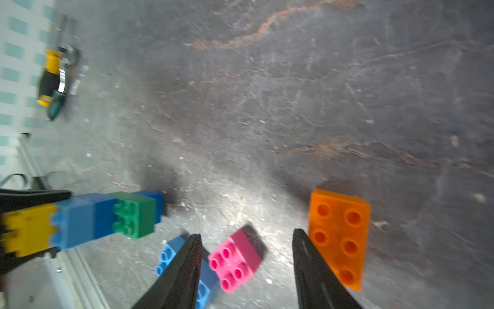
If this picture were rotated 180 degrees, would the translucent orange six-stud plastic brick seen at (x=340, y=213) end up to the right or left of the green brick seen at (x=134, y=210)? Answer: left
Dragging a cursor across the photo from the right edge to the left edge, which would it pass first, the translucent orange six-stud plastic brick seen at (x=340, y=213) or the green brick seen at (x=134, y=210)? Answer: the translucent orange six-stud plastic brick
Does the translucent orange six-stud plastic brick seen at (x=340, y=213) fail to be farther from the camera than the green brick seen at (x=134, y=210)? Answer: yes
